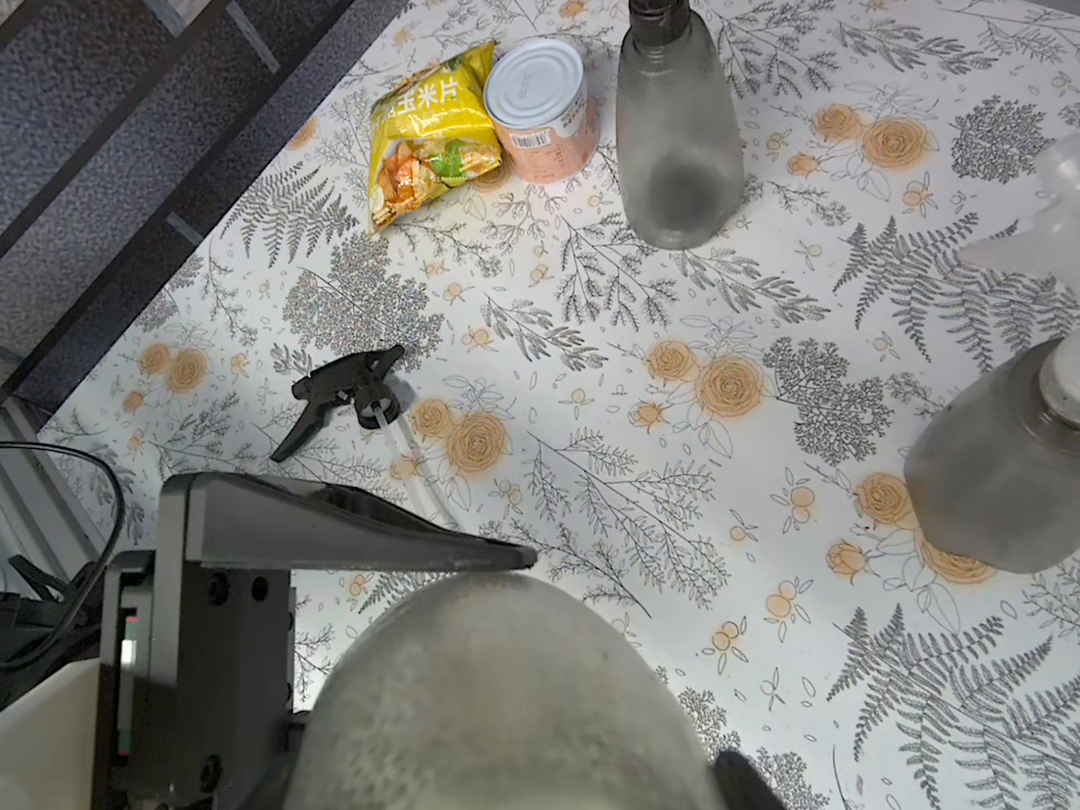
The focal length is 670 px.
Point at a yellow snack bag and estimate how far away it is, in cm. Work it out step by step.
Pixel: (434, 140)
Edge pixels: (405, 80), (460, 184)
Span in the image = sqrt((460 - 405)**2 + (184 - 80)**2) = 118 px
True span ~ 9.7 cm
Depth = focal length * true span / span in the image = 670 * 9.7 / 118 = 55.1 cm
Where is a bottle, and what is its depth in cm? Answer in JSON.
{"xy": [1021, 469], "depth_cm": 26.7}
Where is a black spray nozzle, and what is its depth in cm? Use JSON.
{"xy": [661, 2], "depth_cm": 34.2}
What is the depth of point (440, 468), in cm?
47.2
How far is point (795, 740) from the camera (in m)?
0.35
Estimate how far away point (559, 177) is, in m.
0.52
